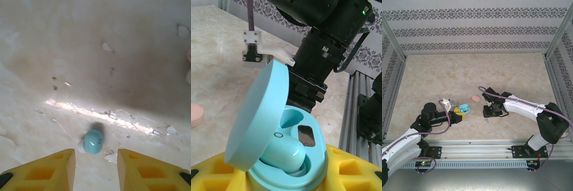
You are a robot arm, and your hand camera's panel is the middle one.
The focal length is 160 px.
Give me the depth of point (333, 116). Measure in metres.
0.41 metres
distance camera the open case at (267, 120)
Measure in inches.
2 inches
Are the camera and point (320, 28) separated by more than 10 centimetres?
yep
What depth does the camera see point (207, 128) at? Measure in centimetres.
26 centimetres
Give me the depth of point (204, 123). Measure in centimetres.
27 centimetres
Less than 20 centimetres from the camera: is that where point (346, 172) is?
yep
